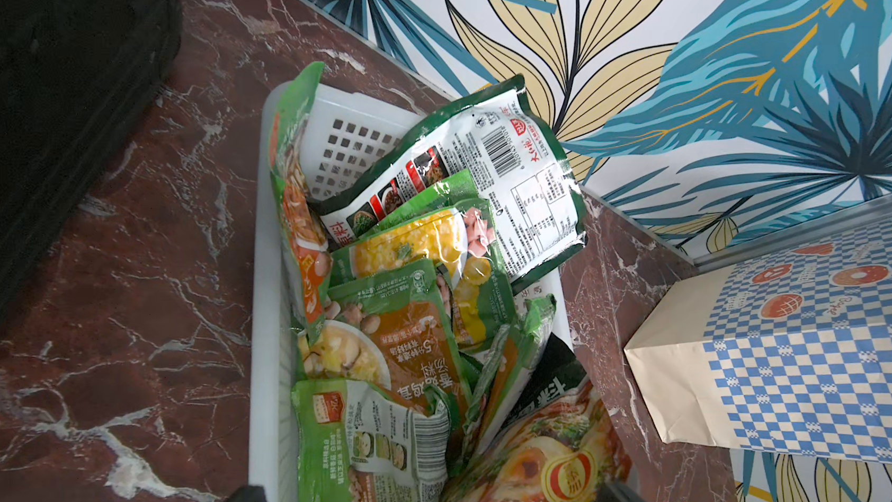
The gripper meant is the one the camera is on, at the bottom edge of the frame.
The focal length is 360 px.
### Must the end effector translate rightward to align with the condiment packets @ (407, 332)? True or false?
False.

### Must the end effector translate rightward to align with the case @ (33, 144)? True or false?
False.

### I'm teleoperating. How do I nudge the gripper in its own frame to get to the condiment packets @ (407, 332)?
Left 0.7 inches, then down 2.4 inches, then forward 6.8 inches.

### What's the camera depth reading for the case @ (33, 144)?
7.0 inches.

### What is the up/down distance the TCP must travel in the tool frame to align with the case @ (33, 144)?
Up 2.8 inches.

